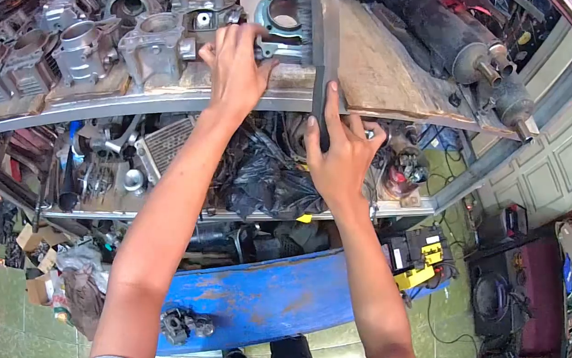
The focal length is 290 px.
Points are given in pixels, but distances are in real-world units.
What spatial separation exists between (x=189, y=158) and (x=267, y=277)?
65.5 cm

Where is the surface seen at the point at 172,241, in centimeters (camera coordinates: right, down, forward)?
(-13.2, 7.3, 31.1)

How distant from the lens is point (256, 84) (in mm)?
379

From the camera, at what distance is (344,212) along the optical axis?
375mm

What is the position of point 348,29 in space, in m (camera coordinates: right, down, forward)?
(0.150, -0.331, 0.564)

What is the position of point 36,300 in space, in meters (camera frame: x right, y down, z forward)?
(-1.262, 0.624, 0.943)

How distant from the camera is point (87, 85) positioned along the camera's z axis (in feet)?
1.21

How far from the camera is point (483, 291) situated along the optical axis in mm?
1378

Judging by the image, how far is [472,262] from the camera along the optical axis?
61.16 inches

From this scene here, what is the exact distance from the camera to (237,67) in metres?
0.35

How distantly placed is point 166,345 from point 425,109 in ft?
2.89

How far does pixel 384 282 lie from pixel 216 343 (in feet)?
2.11

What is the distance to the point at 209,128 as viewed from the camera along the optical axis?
356mm

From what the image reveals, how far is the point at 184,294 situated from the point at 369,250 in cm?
67.6

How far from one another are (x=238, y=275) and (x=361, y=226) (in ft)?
2.04

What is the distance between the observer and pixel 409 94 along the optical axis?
493 mm

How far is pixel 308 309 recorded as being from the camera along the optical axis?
33.82 inches

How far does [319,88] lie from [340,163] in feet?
0.33
